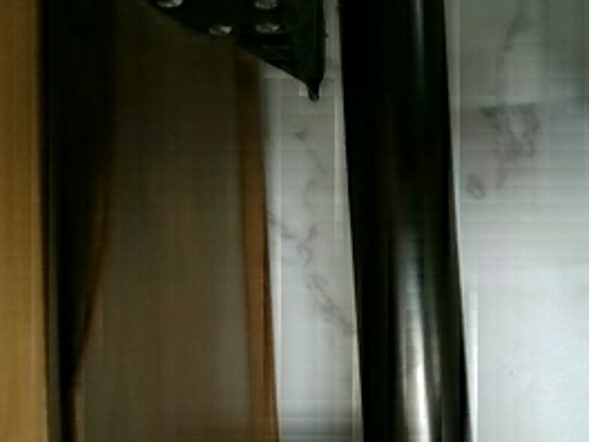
Q: Depth to the spot at (x=576, y=318), please.
a) 5.2 inches
b) 3.5 inches
c) 2.3 inches
d) 7.9 inches
A: d
Q: Compute the depth of the spot at (x=556, y=438) in camera coordinates.
a) 5.0 inches
b) 7.9 inches
A: b
Q: how far away is the spot at (x=491, y=228) from the camera in this shot
a) 4.0 inches
b) 8.2 inches
c) 11.7 inches
d) 5.7 inches
A: b
